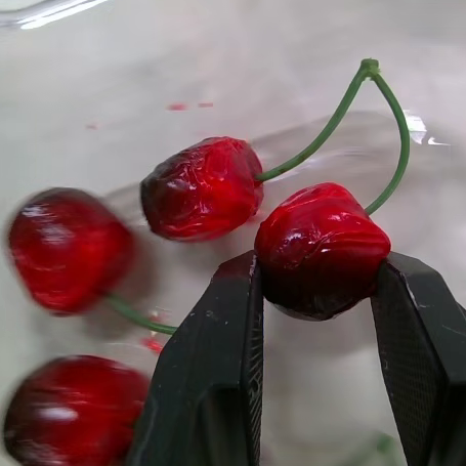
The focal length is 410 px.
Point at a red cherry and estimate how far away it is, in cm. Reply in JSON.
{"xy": [204, 192], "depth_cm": 9.1}
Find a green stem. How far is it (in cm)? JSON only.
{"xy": [118, 304], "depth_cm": 10.8}
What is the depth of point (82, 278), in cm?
9.5
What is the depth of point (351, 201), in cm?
9.3
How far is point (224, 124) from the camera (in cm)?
11.6
